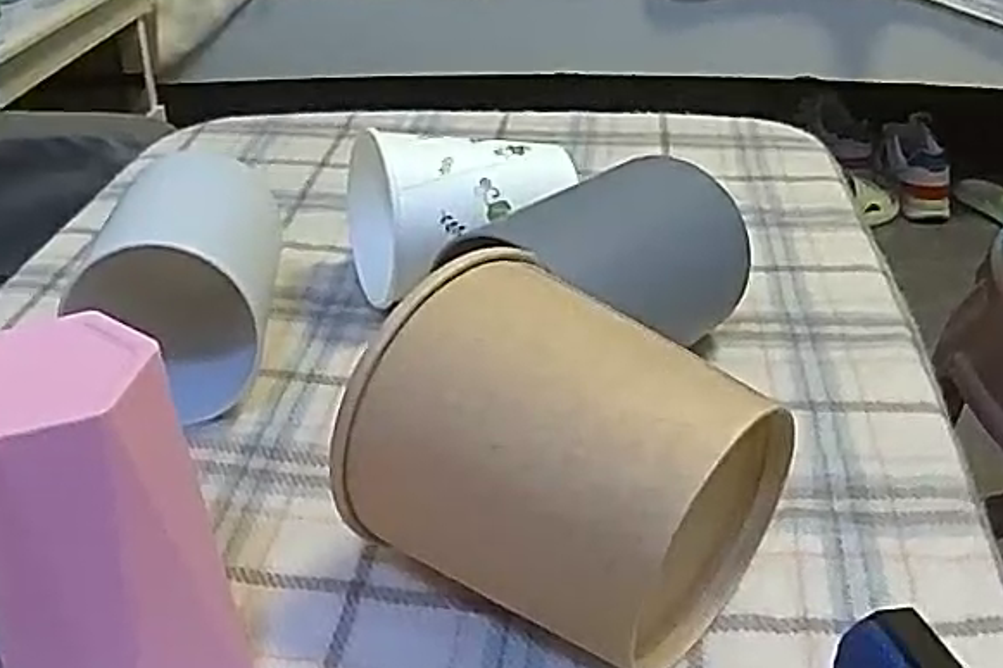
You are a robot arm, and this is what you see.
(1) Which side of the tan cup at <544, 451> needs a block so the pink hexagonal cup at <73, 482> can't slide sideways into it, right or left, from the camera's view?
Solution: Left.
(2) If the arm drove the camera straight at either of the grey cup at <649, 240> or the tan cup at <544, 451> at the same speed, which would leave less time to stop before impact?
Solution: The tan cup.
(3) Horizontally in the camera view, the space between the pink hexagonal cup at <73, 482> and the tan cup at <544, 451> lies on which side of the tan cup at <544, 451>, right or left?
Solution: Left.
(4) If they were matching objects, which would take up more pixels in this wrist-camera shot, the grey cup at <649, 240> or the pink hexagonal cup at <73, 482>?
Solution: The pink hexagonal cup.
